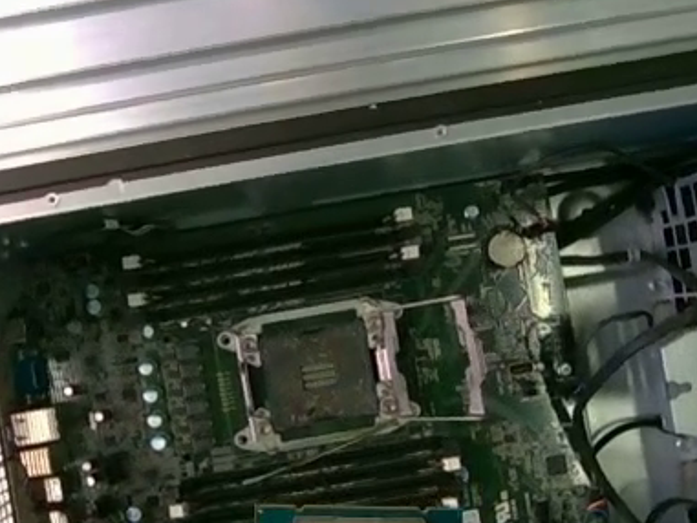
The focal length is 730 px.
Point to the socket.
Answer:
(322,373)

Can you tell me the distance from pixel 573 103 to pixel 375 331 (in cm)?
17.6

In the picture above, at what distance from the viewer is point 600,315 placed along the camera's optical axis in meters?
0.42

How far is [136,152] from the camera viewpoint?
0.827ft

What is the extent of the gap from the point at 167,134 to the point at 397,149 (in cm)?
21.4

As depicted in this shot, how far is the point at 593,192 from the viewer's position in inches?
17.01

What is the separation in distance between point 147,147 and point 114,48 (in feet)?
0.69

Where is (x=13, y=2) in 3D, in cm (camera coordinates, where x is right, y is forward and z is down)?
(-19.9, 43.0, -15.3)

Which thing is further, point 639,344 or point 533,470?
point 533,470

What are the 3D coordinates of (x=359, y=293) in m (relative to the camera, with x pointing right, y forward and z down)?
(0.006, 0.402, 0.018)

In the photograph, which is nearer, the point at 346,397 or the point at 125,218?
the point at 125,218

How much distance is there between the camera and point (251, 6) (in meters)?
0.44

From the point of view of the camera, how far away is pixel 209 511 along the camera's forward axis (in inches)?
15.13

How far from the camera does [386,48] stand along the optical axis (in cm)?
43.9

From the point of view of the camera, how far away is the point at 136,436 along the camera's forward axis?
39.0 cm

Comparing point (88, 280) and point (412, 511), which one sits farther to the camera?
point (88, 280)

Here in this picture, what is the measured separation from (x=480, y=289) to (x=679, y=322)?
0.348 ft

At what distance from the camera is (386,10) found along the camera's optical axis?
44.1 centimetres
